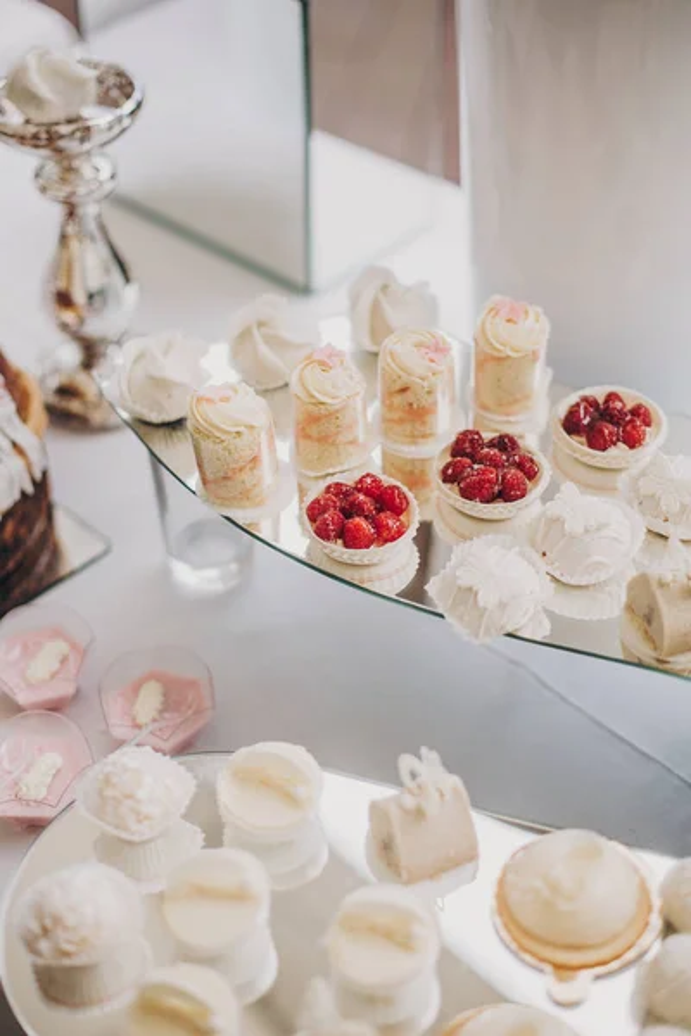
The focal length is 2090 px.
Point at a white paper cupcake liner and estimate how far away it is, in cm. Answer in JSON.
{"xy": [95, 979], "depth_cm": 81.5}
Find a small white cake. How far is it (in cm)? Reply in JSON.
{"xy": [83, 934], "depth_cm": 80.4}
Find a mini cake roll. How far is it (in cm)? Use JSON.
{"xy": [424, 822], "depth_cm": 85.2}
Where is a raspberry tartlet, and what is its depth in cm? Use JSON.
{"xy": [361, 518], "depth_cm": 89.2}
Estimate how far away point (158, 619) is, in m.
1.070
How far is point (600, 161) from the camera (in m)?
0.953
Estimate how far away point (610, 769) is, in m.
0.975
